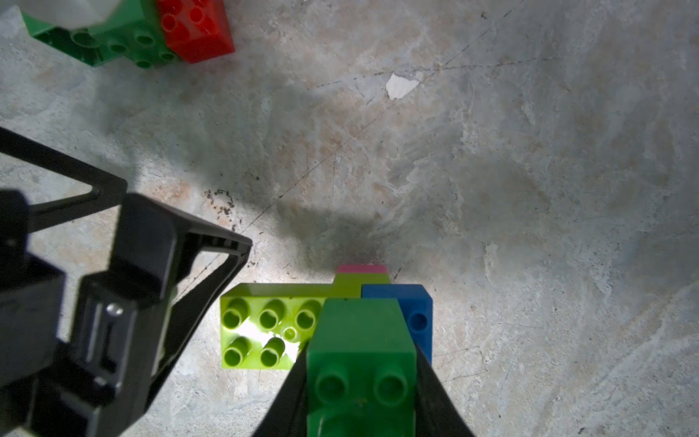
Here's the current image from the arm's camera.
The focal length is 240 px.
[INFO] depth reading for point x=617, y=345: 168 millimetres
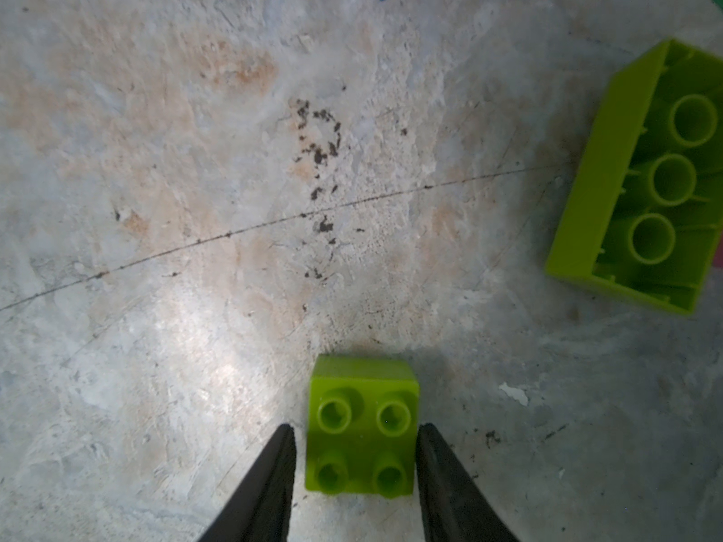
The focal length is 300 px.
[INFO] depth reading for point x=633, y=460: 114 millimetres
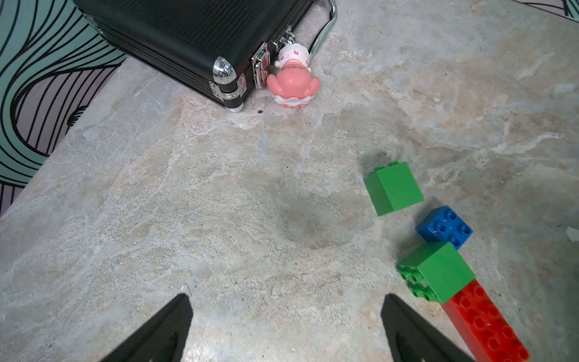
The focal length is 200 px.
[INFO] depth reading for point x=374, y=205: 212 millimetres
